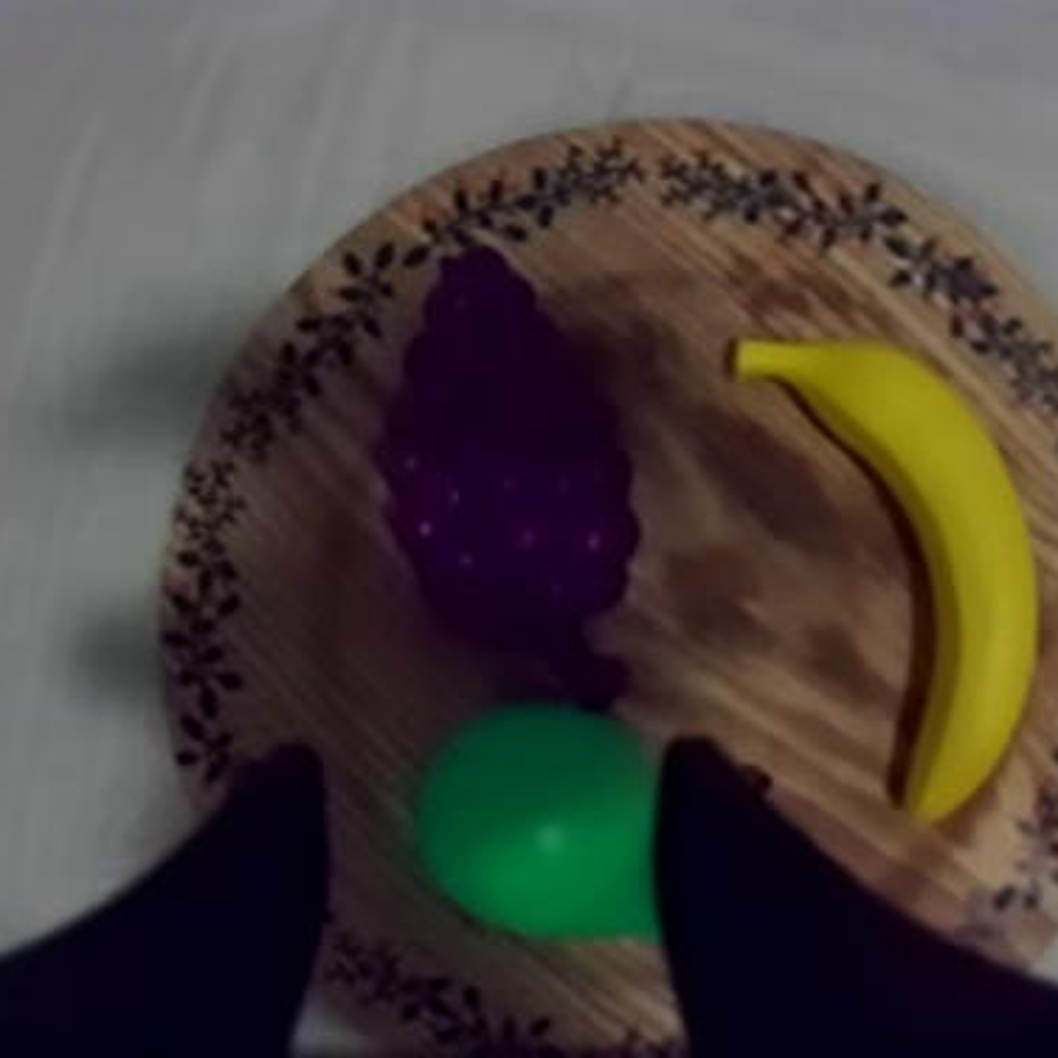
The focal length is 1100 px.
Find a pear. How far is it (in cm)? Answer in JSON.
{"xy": [544, 817], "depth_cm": 25.6}
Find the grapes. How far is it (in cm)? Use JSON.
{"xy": [510, 479], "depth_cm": 26.8}
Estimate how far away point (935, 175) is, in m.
0.321
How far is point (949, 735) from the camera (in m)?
0.285
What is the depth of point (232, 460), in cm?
31.5
